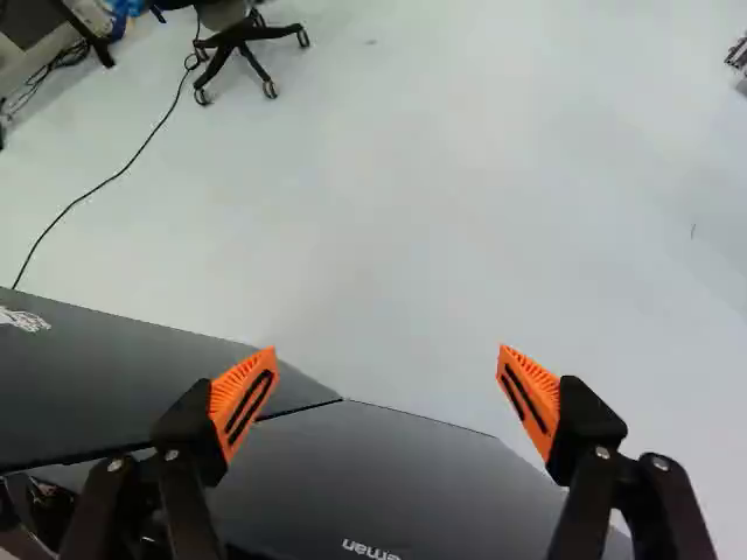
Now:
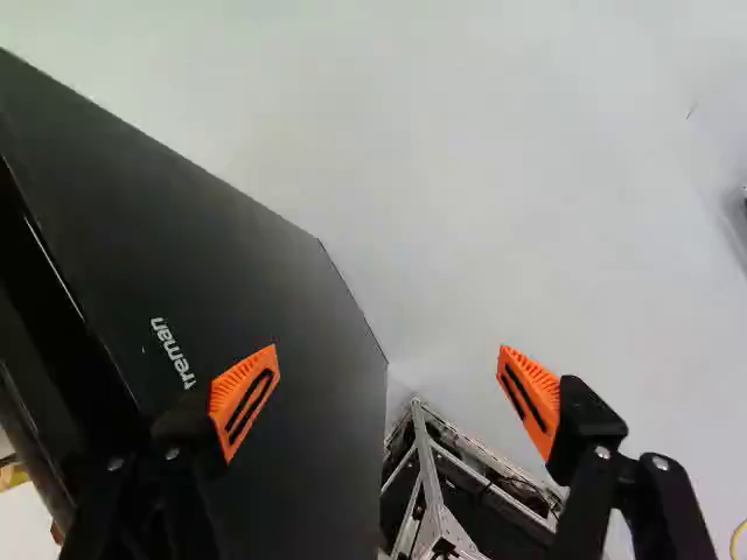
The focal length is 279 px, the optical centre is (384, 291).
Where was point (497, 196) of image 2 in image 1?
[526, 338]
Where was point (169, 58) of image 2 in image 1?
[226, 254]
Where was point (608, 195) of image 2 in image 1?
[641, 323]
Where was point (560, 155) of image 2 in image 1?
[579, 291]
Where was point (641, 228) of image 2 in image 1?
[689, 351]
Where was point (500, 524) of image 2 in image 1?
out of view
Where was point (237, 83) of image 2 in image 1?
[279, 267]
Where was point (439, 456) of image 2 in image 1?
out of view
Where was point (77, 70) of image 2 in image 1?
[149, 267]
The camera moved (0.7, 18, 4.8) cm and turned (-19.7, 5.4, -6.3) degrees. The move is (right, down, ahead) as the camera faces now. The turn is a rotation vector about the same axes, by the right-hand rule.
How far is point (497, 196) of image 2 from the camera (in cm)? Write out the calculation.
Match in image 1: (526, 338)
Lens distortion: small
With the camera's turn undone = (526, 338) rotated by (19.7, -5.4, 6.3) degrees = (493, 255)
Disparity in y = 255 - 196 = 59 px
Pixels from centre = 255 - 291 = -36 px
Depth = (focal length · move down - pixels from centre · move ahead) / disparity = (279 · 18 - (-36) · 4.8) / 59 = (5022 - (-172.8)) / 59 = 5194.8 / 59 = 88.0 cm
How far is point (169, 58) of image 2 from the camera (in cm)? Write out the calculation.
Match in image 1: (226, 254)
Lens distortion: too large to triangulate
Depth by eye ≈ 89.3 cm
